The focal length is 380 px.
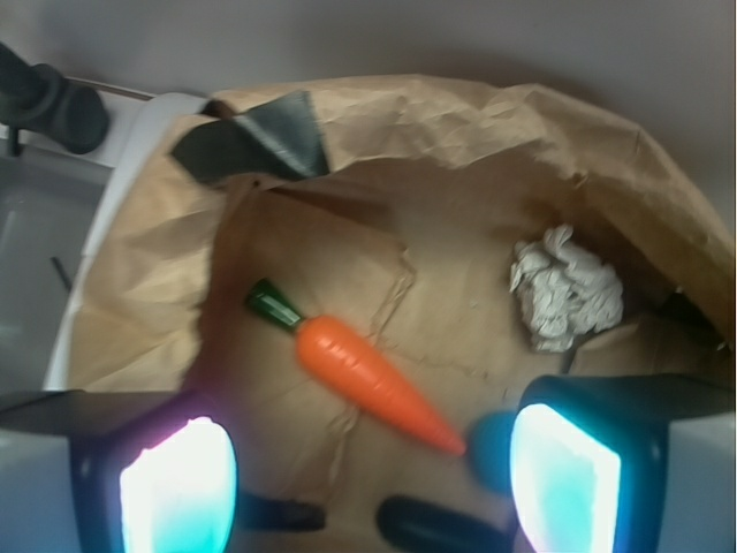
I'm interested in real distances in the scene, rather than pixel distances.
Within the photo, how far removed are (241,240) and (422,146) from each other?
128 millimetres

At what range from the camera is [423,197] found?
0.192 m

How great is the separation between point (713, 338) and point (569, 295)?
7.3cm

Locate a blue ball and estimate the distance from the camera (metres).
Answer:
(489, 451), 0.182 metres

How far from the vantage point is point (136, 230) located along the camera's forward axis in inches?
3.85

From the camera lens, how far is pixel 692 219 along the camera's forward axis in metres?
0.107

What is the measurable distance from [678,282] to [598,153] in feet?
0.205

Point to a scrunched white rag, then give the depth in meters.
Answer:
(567, 289), 0.164 meters

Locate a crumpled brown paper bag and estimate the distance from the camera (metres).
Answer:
(461, 128), 0.104 metres

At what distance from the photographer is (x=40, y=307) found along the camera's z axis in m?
0.256

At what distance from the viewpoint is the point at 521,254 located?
0.594 feet

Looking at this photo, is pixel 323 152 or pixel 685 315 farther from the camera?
pixel 685 315

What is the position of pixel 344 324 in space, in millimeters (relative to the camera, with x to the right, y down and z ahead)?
(-3, 21, 192)

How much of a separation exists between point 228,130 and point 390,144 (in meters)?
0.045

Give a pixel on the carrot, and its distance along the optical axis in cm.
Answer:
(369, 373), 17.8 cm

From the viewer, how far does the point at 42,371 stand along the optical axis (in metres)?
0.250

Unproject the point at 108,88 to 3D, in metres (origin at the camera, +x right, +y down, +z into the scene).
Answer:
(-0.164, -0.132, 0.243)

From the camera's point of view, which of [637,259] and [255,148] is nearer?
[255,148]

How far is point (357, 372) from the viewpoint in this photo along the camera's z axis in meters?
0.178

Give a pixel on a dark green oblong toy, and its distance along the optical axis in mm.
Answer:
(438, 529), 177 mm

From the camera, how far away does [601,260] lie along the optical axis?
166 mm

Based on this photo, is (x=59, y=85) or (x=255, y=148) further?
(x=59, y=85)
